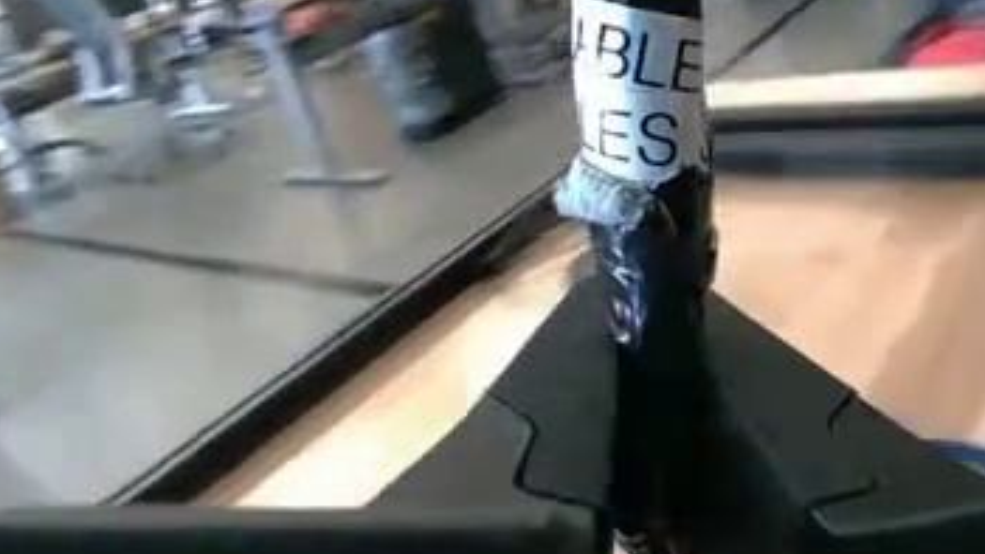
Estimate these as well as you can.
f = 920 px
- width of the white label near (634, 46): 1.1cm
